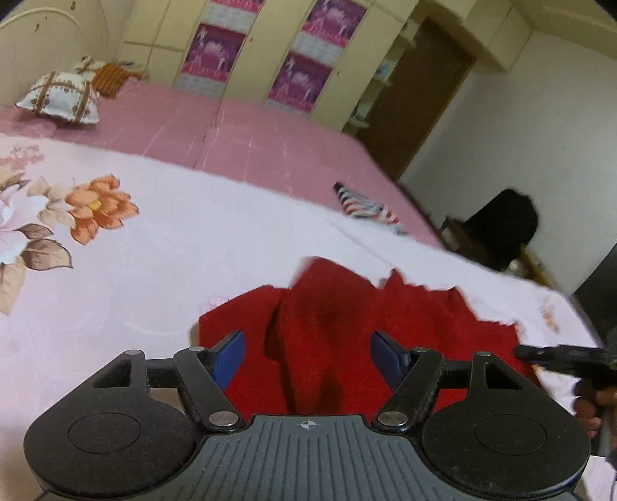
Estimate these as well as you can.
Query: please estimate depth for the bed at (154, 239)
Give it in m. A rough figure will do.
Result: 0.20 m.
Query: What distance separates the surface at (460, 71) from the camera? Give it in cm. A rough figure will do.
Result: 238 cm.
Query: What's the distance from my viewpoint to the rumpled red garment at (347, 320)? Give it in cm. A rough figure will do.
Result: 22 cm.
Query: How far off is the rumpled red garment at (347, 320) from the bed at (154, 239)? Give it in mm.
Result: 158 mm.
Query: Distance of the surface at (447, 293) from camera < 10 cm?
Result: No.
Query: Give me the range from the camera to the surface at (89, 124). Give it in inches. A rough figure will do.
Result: 30 in.
